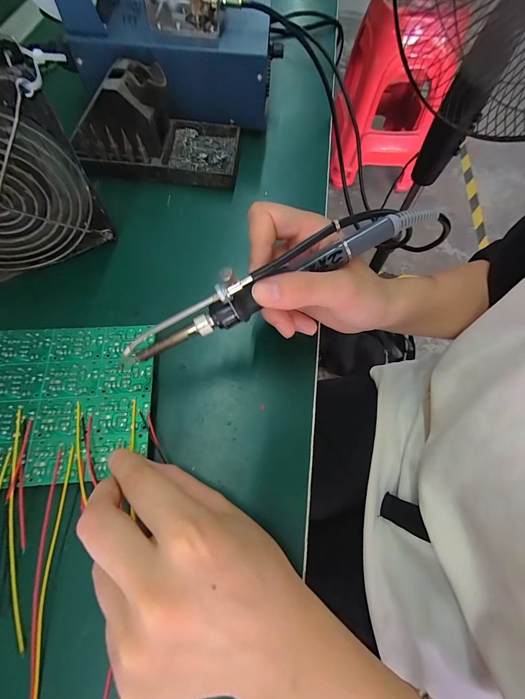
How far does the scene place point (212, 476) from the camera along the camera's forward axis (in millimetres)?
199

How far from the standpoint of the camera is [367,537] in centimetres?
31.2

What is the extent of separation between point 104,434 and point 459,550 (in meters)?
0.27

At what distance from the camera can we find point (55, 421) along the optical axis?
0.630 feet

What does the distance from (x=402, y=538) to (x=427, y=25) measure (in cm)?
68.2

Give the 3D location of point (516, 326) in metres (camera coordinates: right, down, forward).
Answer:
(0.188, -0.017, 0.227)

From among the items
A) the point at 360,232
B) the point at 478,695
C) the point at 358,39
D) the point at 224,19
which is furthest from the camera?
the point at 358,39

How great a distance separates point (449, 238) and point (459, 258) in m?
0.09

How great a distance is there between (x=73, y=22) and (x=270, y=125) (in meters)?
0.20

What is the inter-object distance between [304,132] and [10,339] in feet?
1.21

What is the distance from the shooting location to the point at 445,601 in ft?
0.84

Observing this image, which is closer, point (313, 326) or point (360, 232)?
point (360, 232)

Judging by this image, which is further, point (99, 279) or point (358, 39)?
point (358, 39)

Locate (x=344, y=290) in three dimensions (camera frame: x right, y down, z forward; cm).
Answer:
(4.7, -3.4, 17.5)

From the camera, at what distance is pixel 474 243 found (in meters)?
1.30

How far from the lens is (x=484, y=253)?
307mm

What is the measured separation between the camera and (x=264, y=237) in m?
0.18

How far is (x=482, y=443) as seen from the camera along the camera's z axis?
0.21m

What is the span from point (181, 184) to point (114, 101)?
0.250 ft

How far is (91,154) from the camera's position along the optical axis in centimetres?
28.5

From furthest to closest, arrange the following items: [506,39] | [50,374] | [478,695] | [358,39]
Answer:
[358,39], [506,39], [478,695], [50,374]

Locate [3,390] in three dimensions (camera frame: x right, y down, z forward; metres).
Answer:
(-0.167, 0.026, 0.197)

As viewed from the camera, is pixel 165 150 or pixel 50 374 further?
pixel 165 150
